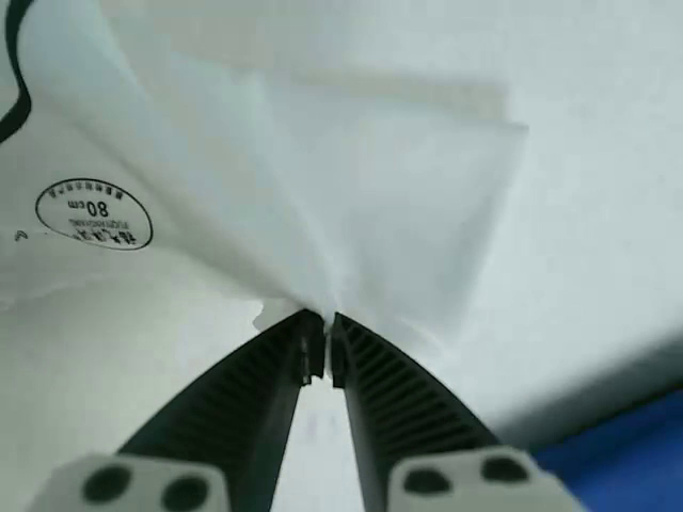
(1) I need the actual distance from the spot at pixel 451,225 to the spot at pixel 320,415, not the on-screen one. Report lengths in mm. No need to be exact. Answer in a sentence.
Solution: In the real scene, the spot at pixel 451,225 and the spot at pixel 320,415 are separated by 103 millimetres, point to point.
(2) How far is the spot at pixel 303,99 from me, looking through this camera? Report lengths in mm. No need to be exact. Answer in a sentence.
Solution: The camera depth at the spot at pixel 303,99 is 157 millimetres.
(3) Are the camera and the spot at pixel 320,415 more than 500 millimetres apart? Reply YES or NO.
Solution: NO
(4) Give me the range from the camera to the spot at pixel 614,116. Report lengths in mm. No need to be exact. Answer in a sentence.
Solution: The spot at pixel 614,116 has a depth from the camera of 180 millimetres.
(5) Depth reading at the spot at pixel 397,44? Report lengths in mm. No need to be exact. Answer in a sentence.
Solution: The estimated depth of the spot at pixel 397,44 from the camera is 169 millimetres.
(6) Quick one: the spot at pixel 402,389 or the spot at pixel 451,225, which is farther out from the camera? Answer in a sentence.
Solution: Of the spot at pixel 451,225 and the spot at pixel 402,389, the more remote from the camera is the spot at pixel 451,225.
